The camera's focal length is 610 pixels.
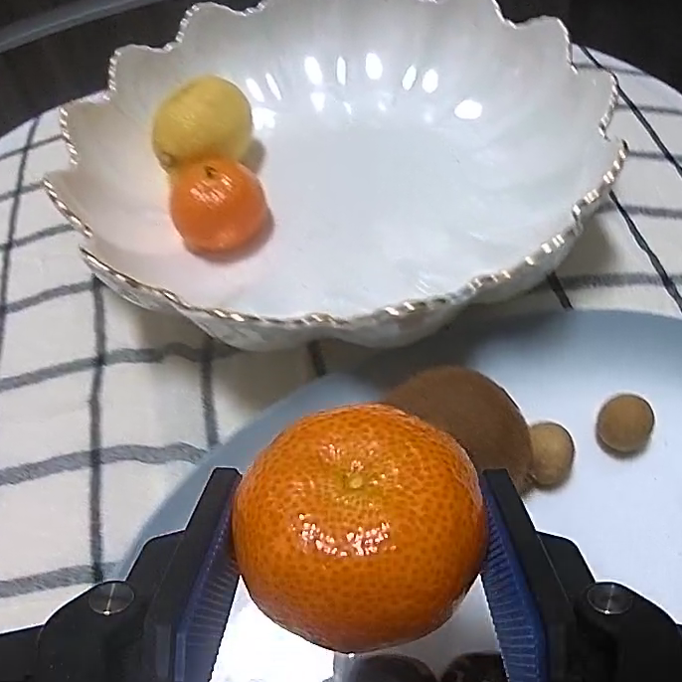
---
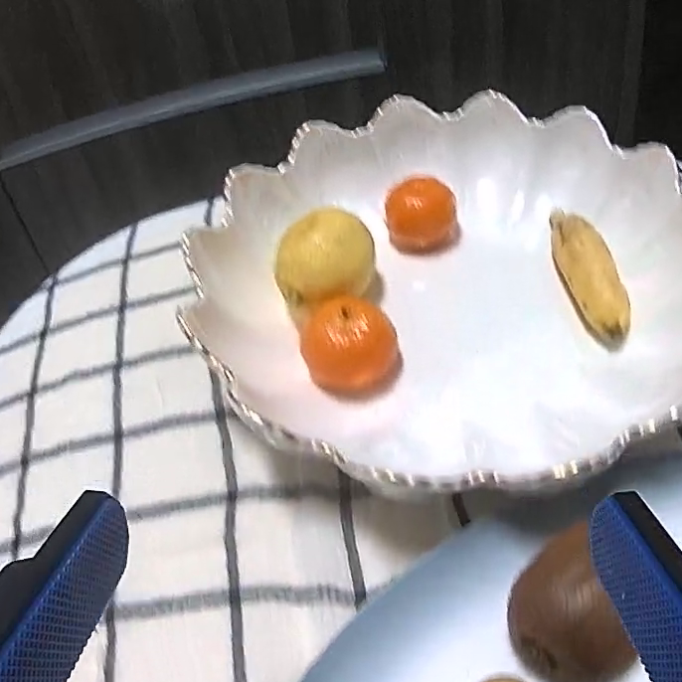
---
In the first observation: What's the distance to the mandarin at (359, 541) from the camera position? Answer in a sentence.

It's roughly 8.9 centimetres from the lens.

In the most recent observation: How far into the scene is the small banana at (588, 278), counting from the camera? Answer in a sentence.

It's 31.4 centimetres away.

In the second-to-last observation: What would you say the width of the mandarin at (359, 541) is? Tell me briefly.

Approximately 4.2 centimetres.

